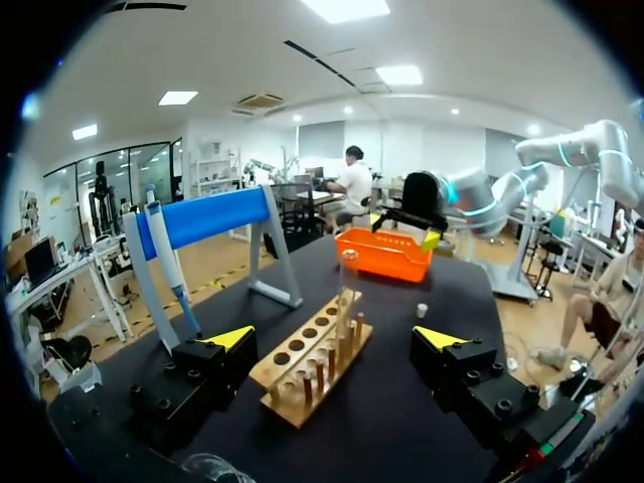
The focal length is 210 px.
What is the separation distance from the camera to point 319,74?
2415 mm

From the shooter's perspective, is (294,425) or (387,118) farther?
(387,118)

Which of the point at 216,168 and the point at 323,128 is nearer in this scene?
the point at 216,168

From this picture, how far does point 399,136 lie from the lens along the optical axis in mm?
4589

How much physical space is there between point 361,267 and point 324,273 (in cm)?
11.6

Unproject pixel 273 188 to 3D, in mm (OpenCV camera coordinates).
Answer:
(-516, -548, 1740)

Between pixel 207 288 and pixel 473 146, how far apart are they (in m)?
5.761

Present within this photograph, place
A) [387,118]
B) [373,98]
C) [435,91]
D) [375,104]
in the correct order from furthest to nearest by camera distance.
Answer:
[387,118] → [375,104] → [373,98] → [435,91]

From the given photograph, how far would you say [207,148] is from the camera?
146.88 inches

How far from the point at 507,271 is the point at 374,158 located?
4.241m

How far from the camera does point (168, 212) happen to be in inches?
9.66

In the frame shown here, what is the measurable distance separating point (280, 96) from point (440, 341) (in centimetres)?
446.5

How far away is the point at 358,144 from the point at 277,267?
5.454 metres

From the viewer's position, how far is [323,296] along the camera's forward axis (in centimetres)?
52.2

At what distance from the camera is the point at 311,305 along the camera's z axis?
48.8 centimetres

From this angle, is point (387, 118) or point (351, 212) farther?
point (387, 118)

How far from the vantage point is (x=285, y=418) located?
0.703 feet

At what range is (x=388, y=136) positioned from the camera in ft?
15.498

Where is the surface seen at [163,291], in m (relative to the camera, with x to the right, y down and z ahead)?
(-1.834, 0.424, 1.751)

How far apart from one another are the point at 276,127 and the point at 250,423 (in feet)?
21.602

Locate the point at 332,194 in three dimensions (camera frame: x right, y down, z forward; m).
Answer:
(-0.006, -0.699, 2.541)

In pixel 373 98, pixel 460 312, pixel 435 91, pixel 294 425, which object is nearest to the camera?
pixel 294 425

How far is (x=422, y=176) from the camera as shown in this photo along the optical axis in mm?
359
